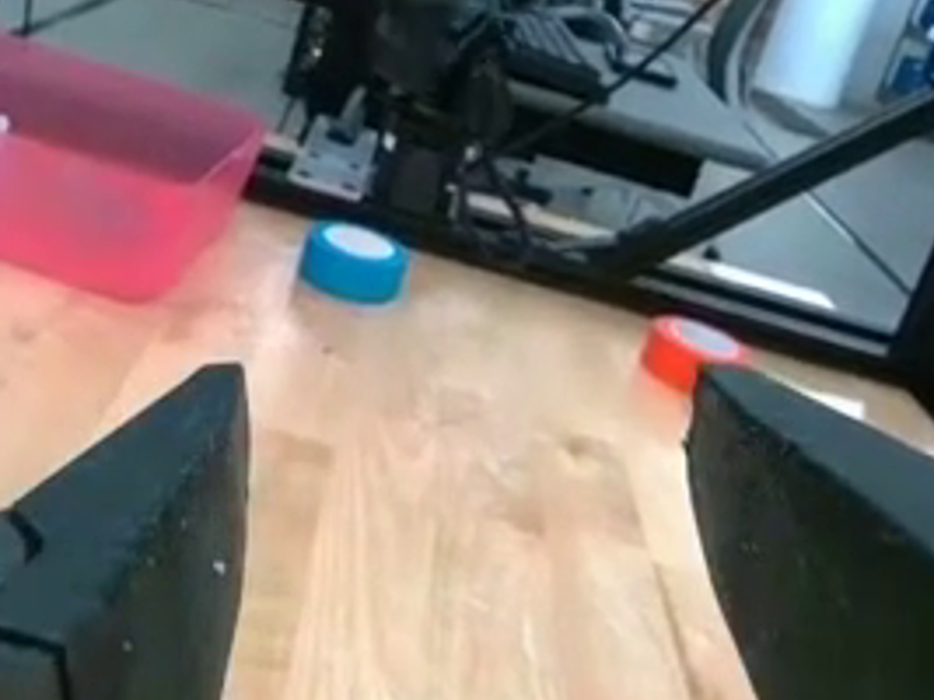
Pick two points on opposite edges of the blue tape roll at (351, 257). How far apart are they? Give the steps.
Actual span ≈ 6.0 cm
Edge pixels: (302, 253), (405, 273)
Span in the image = √((405 - 302)² + (273 - 253)²) = 105 px
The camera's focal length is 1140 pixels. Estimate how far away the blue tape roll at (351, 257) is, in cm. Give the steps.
Depth = focal length × actual span / span in the image = 1140 × 6.0 / 105 = 65.1 cm
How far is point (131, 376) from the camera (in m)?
0.49
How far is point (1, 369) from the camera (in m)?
0.47
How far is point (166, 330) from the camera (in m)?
0.55
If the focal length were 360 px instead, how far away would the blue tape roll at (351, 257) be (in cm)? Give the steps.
Depth = focal length × actual span / span in the image = 360 × 6.0 / 105 = 20.6 cm
